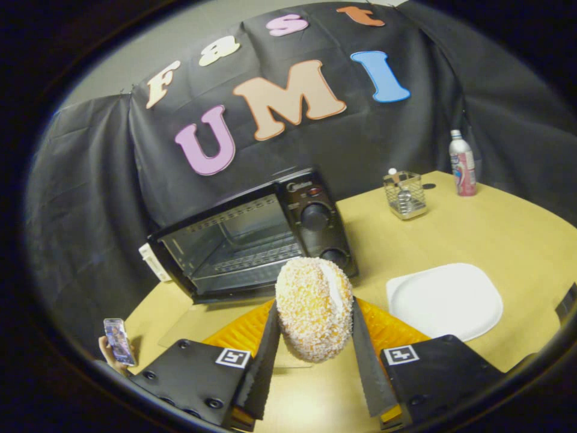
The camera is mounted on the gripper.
Q1. What's the depth to the spot at pixel <258, 246> (centimetres)? Round it. Say it as you would aloud.
A1. Forty-nine centimetres

Q2. Depth reading at the spot at pixel <454, 116> (centimetres)? Round it. Say it as you would aloud.
A2. Fifty centimetres

Q3. Can you tell how far the spot at pixel <219, 246> is from the camera (centimetres)? Round it. Say it as you would aloud.
A3. Forty-eight centimetres

Q4. Estimate the distance from the camera to the spot at pixel <243, 156>. Report lengths in centimetres. Round it. Say it as you would aloud.
A4. Seventy-four centimetres

Q5. How far from the camera would you say the spot at pixel <429, 155> is (centimetres)? Round it. Say it as you would aloud.
A5. Sixty centimetres

Q6. please estimate depth for the spot at pixel <421, 226>
Report lengths in centimetres. Round it. Say it as you would aloud.
A6. Thirty-six centimetres

Q7. Depth of the spot at pixel <338, 245> from the viewer (centimetres)? Round it. Say it as you would aloud.
A7. Twenty-six centimetres

Q8. What distance separates the spot at pixel <243, 156> from the spot at pixel <454, 116> (centimetres)? Round it. Say it as you would aloud.
A8. Ninety-three centimetres

